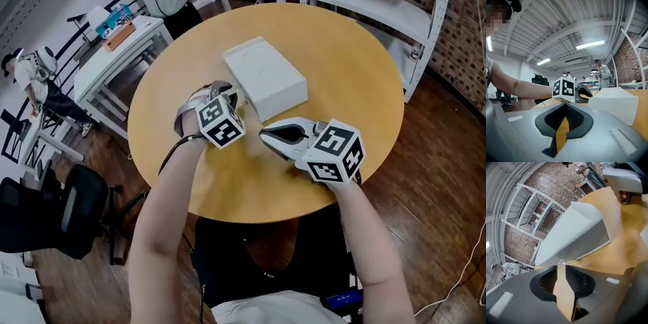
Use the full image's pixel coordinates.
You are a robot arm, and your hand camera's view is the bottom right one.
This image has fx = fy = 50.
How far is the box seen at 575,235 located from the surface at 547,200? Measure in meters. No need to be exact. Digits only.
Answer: 1.81
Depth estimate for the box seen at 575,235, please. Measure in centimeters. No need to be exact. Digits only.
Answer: 8
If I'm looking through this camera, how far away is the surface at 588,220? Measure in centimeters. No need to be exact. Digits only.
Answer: 7
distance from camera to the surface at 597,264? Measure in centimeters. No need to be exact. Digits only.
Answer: 9
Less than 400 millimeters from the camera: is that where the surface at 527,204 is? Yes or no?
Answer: No.
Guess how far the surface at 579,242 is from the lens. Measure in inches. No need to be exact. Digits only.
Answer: 3
